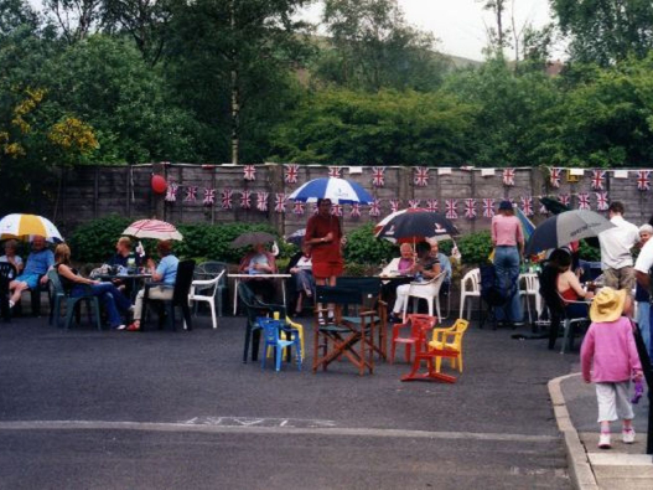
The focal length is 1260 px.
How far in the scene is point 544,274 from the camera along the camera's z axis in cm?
1694

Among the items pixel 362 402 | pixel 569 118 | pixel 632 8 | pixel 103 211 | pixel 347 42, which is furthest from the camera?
pixel 347 42

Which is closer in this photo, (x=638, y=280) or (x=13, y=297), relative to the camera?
(x=638, y=280)

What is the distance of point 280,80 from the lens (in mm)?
38414

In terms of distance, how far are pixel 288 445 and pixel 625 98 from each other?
2697cm

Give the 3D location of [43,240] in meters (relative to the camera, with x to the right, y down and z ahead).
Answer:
(-4.93, -0.09, 22.03)

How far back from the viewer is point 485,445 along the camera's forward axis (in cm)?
1002

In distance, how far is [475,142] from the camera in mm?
39725

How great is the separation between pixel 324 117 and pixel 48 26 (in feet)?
61.6

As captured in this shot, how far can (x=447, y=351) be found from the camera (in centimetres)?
1409

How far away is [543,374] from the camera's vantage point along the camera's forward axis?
14643 millimetres

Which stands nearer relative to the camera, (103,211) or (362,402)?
(362,402)

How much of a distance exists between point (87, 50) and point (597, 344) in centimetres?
2855

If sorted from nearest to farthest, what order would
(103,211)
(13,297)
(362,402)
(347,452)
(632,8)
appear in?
(347,452) < (362,402) < (13,297) < (103,211) < (632,8)

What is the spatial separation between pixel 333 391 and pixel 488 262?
8707mm

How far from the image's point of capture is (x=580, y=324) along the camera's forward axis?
18090mm

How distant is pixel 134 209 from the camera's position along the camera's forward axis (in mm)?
25678

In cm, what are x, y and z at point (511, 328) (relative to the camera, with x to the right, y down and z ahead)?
(299, 134, 2042)

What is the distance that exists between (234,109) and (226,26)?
8.82 ft

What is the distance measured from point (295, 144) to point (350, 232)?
14.6 meters

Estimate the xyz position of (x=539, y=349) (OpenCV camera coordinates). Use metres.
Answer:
(2.93, 1.43, 17.33)

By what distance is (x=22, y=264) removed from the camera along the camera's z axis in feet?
75.3

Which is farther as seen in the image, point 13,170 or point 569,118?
point 569,118
